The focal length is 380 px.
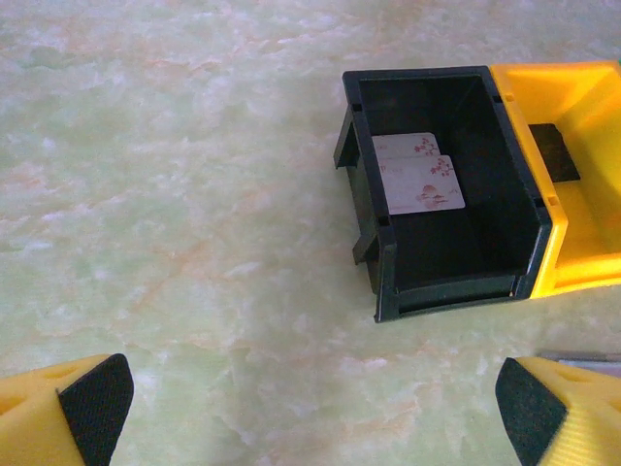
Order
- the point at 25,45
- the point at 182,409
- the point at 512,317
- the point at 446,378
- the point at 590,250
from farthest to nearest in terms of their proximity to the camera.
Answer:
the point at 25,45 > the point at 590,250 > the point at 512,317 > the point at 446,378 > the point at 182,409

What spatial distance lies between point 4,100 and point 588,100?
1.715 ft

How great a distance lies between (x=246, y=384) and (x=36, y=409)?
22.1 centimetres

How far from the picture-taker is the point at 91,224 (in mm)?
303

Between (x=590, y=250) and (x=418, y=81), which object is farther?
(x=590, y=250)

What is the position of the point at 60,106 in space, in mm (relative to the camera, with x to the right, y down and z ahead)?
(-226, -114, 342)

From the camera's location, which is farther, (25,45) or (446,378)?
(25,45)

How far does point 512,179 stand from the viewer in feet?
0.896

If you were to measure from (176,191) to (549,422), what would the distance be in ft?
0.994

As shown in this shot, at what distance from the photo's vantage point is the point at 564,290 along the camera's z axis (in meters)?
0.287

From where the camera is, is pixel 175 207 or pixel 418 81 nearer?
pixel 418 81

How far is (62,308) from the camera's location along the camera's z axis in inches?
10.93

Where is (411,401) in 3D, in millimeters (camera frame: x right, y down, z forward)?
(74, 123, 277)

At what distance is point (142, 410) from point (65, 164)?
21.1 cm

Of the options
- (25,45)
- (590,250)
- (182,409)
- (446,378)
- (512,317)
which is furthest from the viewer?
(25,45)

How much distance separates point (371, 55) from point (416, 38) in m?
0.062

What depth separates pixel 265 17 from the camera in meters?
0.407

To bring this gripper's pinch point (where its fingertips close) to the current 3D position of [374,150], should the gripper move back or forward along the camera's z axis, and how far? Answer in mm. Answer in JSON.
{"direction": "forward", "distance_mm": 166}

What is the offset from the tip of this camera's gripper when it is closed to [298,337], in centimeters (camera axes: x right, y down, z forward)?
(-1.0, 4.9, 19.1)

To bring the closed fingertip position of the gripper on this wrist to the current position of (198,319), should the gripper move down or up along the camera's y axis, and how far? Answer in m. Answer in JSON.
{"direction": "down", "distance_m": 0.035}

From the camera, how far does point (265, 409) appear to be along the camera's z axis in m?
0.266

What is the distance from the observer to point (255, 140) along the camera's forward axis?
1.140 ft

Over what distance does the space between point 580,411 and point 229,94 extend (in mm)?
362

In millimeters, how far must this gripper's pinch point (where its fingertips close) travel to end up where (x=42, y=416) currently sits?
56

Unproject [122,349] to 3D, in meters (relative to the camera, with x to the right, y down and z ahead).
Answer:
(-0.135, 0.084, 0.271)

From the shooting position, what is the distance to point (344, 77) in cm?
28.2

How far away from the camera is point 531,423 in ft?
0.263
